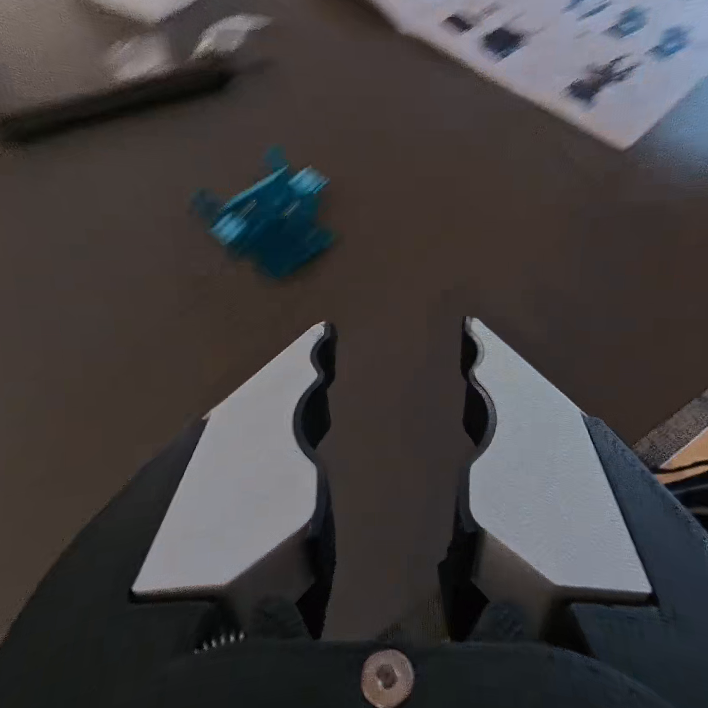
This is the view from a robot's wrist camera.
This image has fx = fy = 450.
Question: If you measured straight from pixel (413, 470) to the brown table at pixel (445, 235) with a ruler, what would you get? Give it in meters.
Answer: About 0.144 meters apart.

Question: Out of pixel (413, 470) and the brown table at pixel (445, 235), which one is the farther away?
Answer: The brown table at pixel (445, 235), it's more distant.

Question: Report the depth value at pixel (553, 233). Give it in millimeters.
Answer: Approximately 265 millimeters.

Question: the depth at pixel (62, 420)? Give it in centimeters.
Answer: I'd say 23.5 centimeters.

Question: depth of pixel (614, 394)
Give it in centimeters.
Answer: About 21.4 centimeters.

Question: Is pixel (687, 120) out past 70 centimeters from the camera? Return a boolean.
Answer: False

